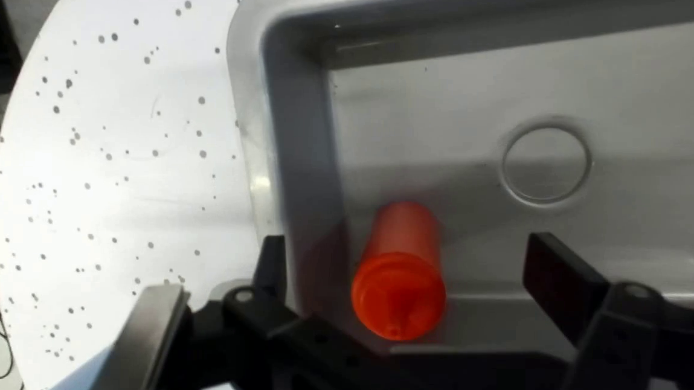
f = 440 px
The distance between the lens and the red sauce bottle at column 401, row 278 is 0.136 m.
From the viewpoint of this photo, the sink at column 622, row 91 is 0.200 m away.
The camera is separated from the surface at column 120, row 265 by 0.201 m.
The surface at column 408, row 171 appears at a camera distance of 0.228 m.
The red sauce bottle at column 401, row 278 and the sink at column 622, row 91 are 0.142 m apart.
